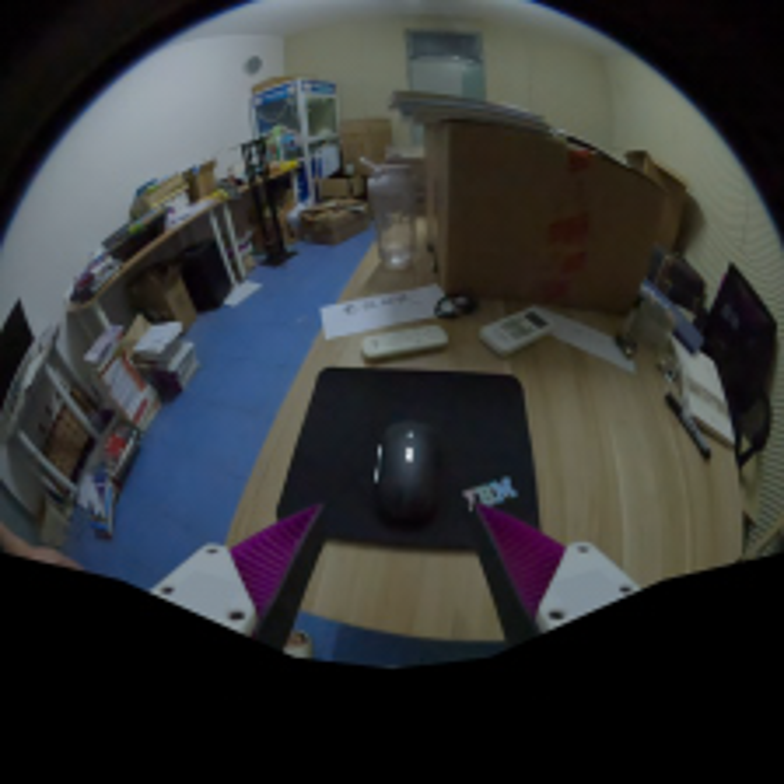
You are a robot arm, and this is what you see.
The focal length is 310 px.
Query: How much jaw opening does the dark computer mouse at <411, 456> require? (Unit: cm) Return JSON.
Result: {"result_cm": 5.4}
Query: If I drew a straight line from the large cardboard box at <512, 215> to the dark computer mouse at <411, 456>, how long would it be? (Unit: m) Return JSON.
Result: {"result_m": 0.372}
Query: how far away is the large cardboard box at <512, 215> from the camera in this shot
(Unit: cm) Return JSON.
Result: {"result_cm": 37.3}
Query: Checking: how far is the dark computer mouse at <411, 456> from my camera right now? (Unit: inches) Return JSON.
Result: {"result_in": 10.8}
